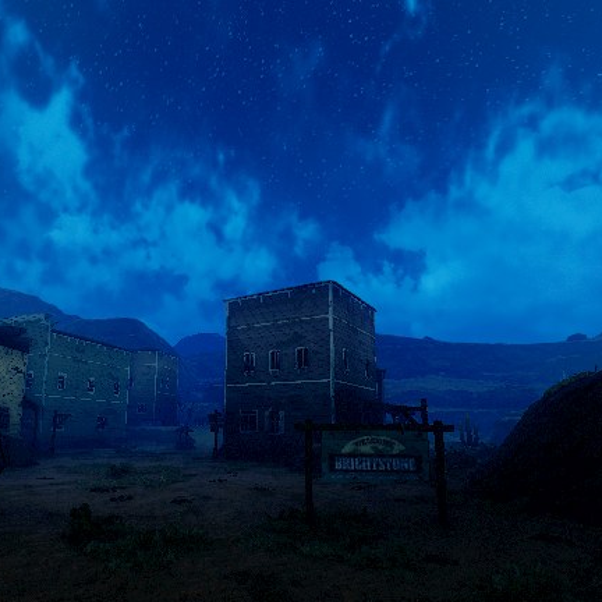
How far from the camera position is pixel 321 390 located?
26819mm

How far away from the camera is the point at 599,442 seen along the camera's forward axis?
1082cm

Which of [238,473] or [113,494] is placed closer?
[113,494]

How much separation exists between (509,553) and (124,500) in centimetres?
944

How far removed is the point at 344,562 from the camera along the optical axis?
680cm

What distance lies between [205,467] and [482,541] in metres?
17.2

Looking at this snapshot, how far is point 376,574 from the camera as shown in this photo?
6276 mm

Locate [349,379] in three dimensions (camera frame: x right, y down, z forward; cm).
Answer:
(302, 518, 2889)

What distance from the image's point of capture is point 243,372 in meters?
29.7

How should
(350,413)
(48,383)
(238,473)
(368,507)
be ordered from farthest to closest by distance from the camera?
(48,383) > (350,413) > (238,473) > (368,507)

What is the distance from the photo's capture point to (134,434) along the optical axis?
5421 centimetres

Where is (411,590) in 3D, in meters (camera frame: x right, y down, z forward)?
(1.44, 3.79, 5.67)

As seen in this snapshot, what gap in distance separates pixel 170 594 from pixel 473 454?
2540 cm

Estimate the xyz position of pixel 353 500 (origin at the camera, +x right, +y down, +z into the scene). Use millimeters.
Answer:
(1516, 5885, 12784)

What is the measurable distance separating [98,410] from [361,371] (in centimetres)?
3003

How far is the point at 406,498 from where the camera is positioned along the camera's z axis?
42.9ft

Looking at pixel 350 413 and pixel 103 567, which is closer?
pixel 103 567

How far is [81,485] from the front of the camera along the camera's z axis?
13834mm

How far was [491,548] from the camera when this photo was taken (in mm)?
7805

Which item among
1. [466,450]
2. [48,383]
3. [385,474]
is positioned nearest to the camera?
[385,474]

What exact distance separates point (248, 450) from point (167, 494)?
15392mm

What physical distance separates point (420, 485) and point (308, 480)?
7028 mm

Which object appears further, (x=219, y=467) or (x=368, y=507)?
(x=219, y=467)
